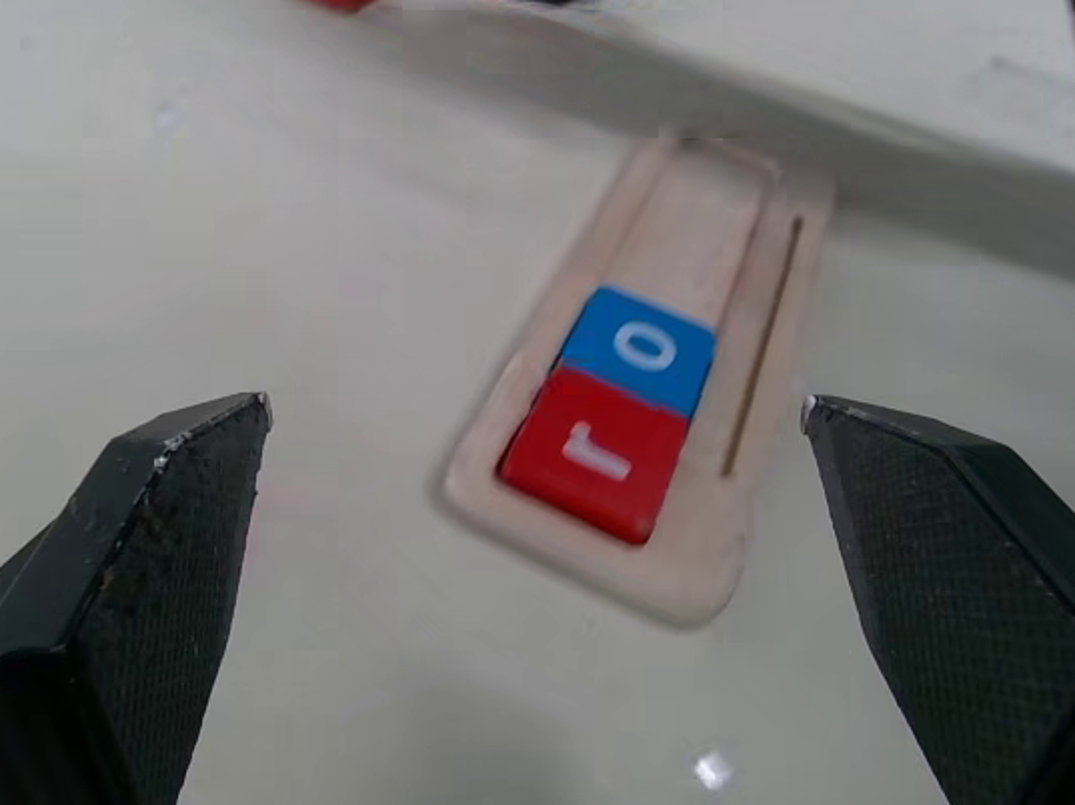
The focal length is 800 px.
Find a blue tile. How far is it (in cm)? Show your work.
Location: (629, 343)
Edges: (578, 320), (706, 378)
Size in the image = √((706 − 578)² + (378 − 320)²) = 141 px
Actual size ≈ 3.2 cm
Depth = focal length × actual size / size in the image = 800 × 3.2 / 141 = 18.2 cm
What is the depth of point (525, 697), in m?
0.134
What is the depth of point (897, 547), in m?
0.081
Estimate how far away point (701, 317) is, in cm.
20.1
